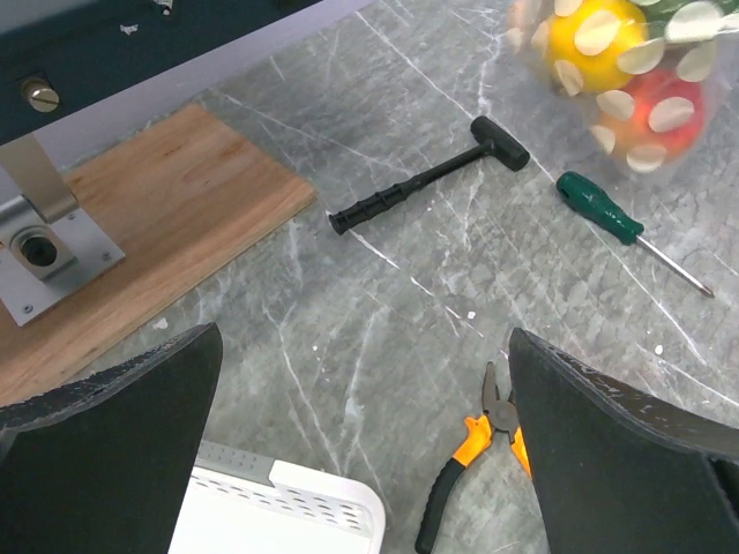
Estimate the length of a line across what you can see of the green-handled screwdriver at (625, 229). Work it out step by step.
Actual span ~ 15.7 cm
Edge pixels: (560, 177), (710, 297)
Apparent span = sqrt((710 - 560)**2 + (297 - 177)**2) = 192 px
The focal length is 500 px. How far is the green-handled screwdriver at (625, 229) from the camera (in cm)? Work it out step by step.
Depth = focal length * actual span / apparent span = 500 * 15.7 / 192 = 40.9 cm
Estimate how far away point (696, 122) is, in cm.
37.2
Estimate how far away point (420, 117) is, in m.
0.56
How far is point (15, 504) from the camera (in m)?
0.07
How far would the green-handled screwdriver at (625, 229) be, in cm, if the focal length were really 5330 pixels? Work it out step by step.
Depth = focal length * actual span / apparent span = 5330 * 15.7 / 192 = 435.8 cm
